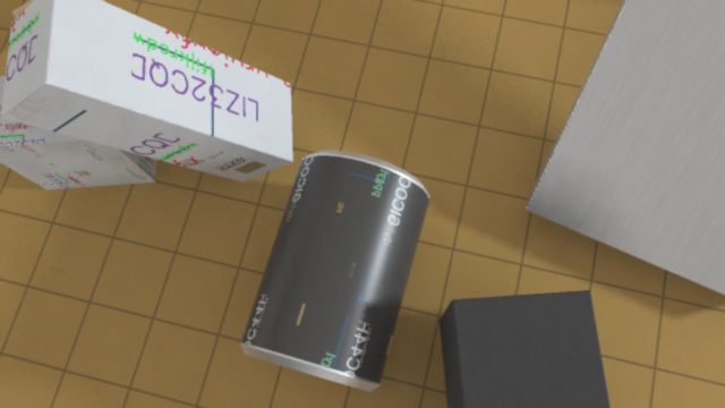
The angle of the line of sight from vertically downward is 17°.
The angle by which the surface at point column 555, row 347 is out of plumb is 90°.
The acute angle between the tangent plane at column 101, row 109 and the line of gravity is 0°.
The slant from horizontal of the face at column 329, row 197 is 16°.
